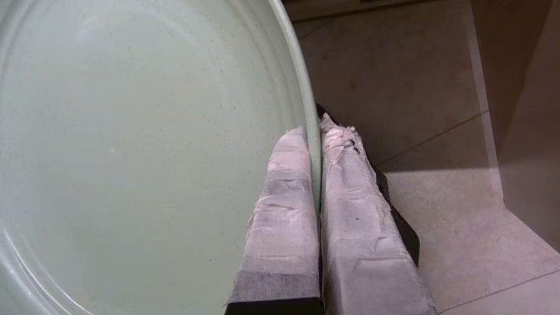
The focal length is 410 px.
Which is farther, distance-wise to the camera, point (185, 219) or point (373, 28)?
point (373, 28)

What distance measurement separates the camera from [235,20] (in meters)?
0.158

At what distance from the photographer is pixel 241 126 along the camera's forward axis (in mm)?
168

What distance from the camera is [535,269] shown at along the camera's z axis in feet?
2.624

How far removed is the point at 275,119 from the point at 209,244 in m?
0.064

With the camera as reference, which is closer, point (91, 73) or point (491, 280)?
point (91, 73)

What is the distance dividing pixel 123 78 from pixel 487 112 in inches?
31.07

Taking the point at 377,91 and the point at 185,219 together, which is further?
the point at 377,91

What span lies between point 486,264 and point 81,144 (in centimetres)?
85.2

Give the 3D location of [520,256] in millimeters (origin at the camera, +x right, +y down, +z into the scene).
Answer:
(481, 198, 808)

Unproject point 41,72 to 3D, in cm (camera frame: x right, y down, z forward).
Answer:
(-11.4, -4.1, 19.6)

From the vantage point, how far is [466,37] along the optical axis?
2.665ft

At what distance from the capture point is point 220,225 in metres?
0.177

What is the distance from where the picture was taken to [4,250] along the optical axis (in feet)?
0.687

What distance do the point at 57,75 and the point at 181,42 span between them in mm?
69

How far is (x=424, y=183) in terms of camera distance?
85.9cm

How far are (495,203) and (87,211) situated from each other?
81.2 cm

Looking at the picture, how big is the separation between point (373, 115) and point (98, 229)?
0.757 metres

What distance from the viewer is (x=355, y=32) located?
2.905ft

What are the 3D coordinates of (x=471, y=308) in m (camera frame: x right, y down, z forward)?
(0.401, 0.316, 0.847)

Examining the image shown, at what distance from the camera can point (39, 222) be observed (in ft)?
0.680
